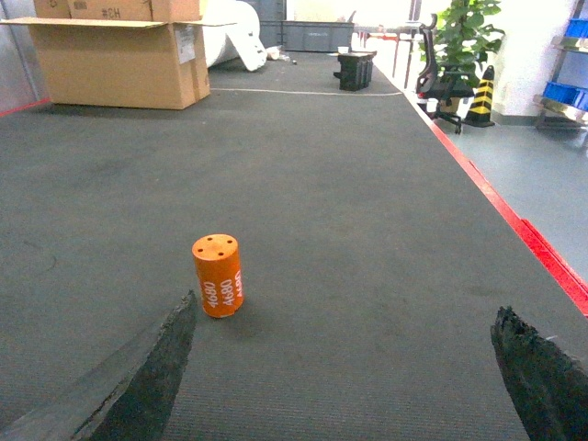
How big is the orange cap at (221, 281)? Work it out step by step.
True span ≈ 8.9 cm
Endpoints: (212, 235), (228, 316)
Span in pixels = sqrt((228 - 212)^2 + (316 - 235)^2) = 83 px
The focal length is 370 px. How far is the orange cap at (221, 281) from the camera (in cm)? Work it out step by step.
Depth = focal length * true span / span in pixels = 370 * 8.9 / 83 = 39.7 cm
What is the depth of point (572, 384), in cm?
7.3
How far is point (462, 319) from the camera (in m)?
0.40
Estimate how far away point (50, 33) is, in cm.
110.0
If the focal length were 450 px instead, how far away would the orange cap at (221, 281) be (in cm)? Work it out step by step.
Depth = focal length * true span / span in pixels = 450 * 8.9 / 83 = 48.3 cm
